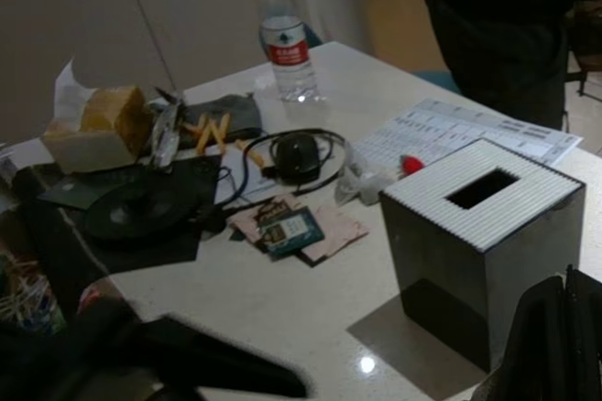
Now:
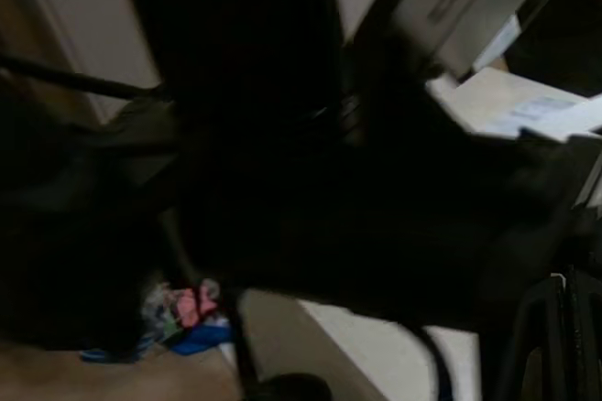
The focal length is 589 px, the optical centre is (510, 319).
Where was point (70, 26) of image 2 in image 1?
out of view
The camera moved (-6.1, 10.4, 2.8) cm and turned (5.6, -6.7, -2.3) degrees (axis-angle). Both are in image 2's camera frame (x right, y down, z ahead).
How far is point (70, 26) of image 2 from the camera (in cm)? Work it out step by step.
Match in image 1: out of view, so can't triangulate
Depth: about 156.1 cm
